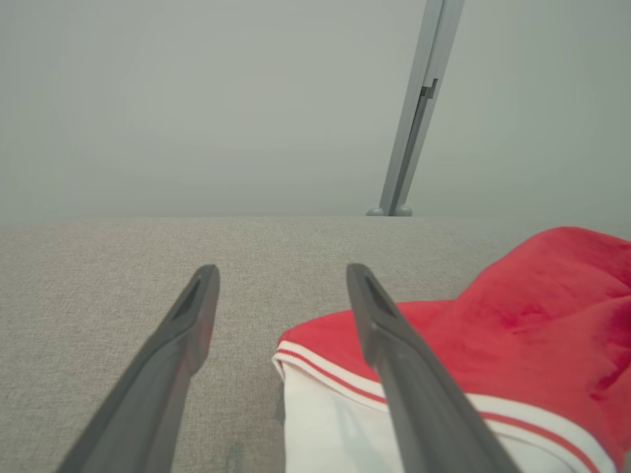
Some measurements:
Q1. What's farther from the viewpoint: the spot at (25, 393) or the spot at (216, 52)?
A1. the spot at (216, 52)

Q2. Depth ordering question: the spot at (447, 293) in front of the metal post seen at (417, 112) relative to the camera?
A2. yes

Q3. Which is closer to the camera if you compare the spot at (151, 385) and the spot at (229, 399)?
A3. the spot at (151, 385)

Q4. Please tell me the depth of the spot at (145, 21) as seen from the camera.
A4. around 48.6 cm

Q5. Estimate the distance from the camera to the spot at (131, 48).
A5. around 50.0 cm

